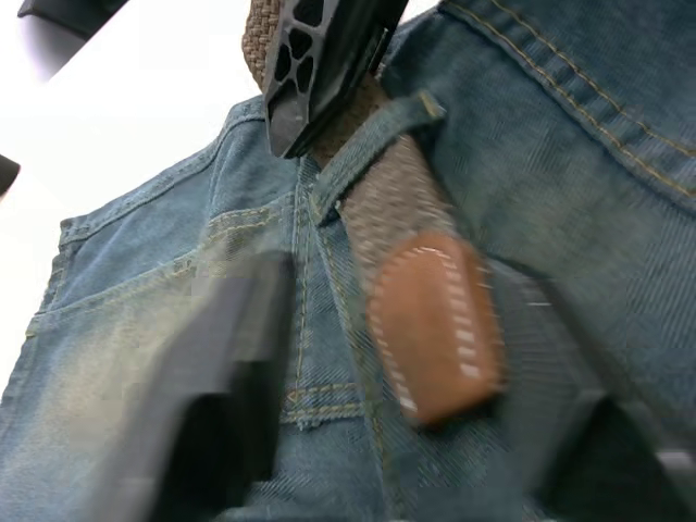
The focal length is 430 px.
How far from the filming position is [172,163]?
0.919ft

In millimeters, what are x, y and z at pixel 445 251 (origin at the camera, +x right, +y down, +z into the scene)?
(21, -2, 90)

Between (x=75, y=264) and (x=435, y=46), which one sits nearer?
(x=435, y=46)

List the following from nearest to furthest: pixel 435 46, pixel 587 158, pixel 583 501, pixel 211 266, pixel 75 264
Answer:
pixel 583 501
pixel 587 158
pixel 435 46
pixel 211 266
pixel 75 264

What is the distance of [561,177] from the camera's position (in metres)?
0.108

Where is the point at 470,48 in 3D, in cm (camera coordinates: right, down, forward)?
(4.1, -7.0, 13.9)

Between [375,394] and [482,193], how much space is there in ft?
0.208

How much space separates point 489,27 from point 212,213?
145 millimetres

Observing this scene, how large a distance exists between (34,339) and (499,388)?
29.4cm

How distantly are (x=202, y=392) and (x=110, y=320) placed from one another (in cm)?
20.0

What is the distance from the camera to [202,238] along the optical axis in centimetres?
20.8

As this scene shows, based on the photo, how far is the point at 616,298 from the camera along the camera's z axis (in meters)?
0.094

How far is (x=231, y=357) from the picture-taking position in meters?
0.060

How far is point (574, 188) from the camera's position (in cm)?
10.5

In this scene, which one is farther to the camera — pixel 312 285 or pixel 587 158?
pixel 312 285

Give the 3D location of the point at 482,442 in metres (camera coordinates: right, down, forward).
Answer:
(0.028, 0.038, 0.088)

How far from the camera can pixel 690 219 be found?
0.089 m

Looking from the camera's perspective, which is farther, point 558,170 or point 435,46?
point 435,46

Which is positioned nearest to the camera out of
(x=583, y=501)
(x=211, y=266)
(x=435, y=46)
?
(x=583, y=501)

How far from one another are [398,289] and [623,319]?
0.049 metres

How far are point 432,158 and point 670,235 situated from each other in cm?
6.8

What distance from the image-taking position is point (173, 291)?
0.659ft

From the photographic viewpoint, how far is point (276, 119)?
150 millimetres
